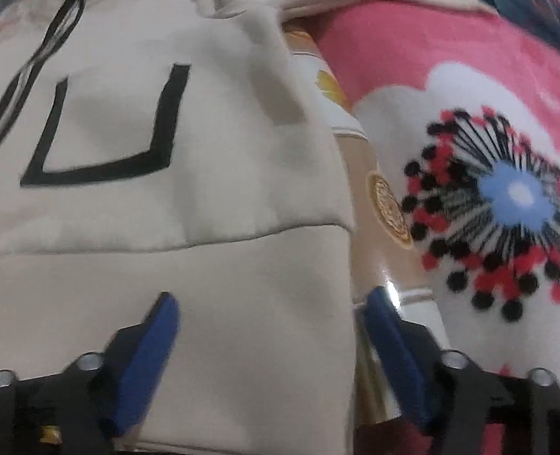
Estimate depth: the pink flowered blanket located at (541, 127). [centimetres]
Around 18.2 cm.
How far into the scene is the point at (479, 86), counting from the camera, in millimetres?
Maybe 192 mm.
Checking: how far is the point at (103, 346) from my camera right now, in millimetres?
Roughly 117 mm from the viewpoint.
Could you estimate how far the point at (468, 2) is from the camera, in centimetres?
Maybe 31.9 cm.
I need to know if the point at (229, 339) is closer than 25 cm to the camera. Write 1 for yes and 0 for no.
1
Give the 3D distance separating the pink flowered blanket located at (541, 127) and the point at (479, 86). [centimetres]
~6.0 cm
